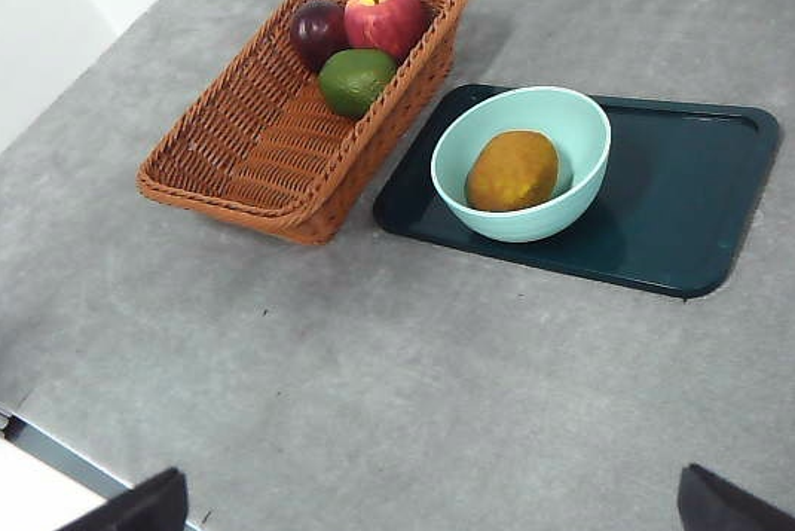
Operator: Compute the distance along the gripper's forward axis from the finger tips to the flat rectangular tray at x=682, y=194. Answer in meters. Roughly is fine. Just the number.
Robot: 0.35
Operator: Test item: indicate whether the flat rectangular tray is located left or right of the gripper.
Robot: right
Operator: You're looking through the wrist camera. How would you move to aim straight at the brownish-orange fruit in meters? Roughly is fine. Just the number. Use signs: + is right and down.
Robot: [0.05, -0.01]
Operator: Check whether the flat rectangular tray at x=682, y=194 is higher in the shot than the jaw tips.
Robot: yes
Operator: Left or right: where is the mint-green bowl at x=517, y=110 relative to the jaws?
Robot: right
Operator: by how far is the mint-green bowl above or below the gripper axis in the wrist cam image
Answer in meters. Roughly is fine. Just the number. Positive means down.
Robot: -0.04
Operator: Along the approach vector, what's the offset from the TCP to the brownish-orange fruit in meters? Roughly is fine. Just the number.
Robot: 0.36
